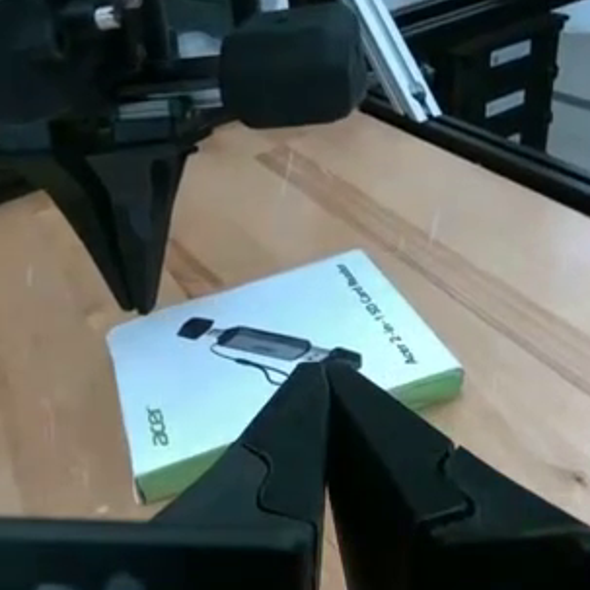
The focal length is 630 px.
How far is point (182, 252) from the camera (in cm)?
33.9
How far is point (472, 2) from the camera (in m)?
0.553
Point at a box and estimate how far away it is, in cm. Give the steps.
Position in the image: (205, 355)
Endpoints: (122, 418), (417, 315)
Span in pixels = sqrt((417 - 122)^2 + (418 - 315)^2) = 312 px
Real span: about 11.7 cm
Depth = focal length * real span / span in pixels = 630 * 11.7 / 312 = 23.6 cm
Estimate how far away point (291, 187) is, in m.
0.377
